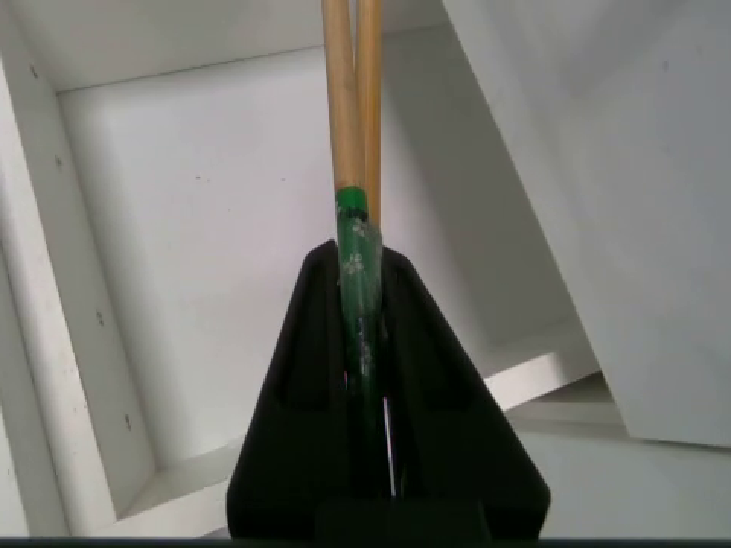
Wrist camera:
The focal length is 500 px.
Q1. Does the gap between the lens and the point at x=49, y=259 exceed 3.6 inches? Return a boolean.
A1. True

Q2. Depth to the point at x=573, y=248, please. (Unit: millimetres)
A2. 222 millimetres.

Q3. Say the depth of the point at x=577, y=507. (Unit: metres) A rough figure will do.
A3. 0.27 metres.

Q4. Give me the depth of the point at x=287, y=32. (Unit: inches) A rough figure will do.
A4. 15 inches.

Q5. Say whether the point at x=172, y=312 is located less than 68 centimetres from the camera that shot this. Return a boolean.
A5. True

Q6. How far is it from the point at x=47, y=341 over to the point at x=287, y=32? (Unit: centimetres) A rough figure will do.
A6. 30 centimetres.

